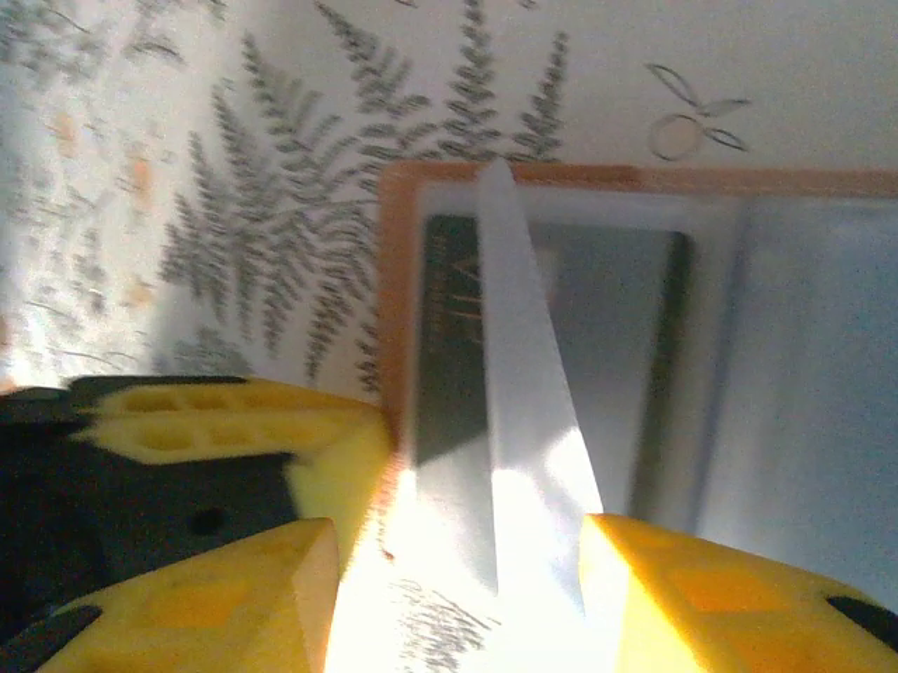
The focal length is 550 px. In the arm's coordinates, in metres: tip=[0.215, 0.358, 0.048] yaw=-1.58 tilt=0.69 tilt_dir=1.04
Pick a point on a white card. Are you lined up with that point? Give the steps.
White card: pixel (526, 421)
Where the gripper would land, going straight down: (536, 489)
Offset right in the image ~ -0.002 m
Offset up in the image ~ 0.015 m
Image right, in the arm's axes = (cos(yaw), sin(yaw)) = (cos(-1.58), sin(-1.58)) = (-0.009, -1.000)
Image up, in the arm's axes = (-sin(yaw), cos(yaw)) = (1.000, -0.009)
Move = offset right * image right + offset up * image up = -0.002 * (-0.009, -1.000) + 0.015 * (1.000, -0.009) = (0.015, 0.002) m
Goal = tip + move = (0.215, 0.358) + (0.015, 0.002) = (0.230, 0.360) m
Distance to move = sqrt(0.015**2 + 0.002**2) = 0.015 m
Lined up (within 0.02 m)? 0.015 < 0.02, so yes
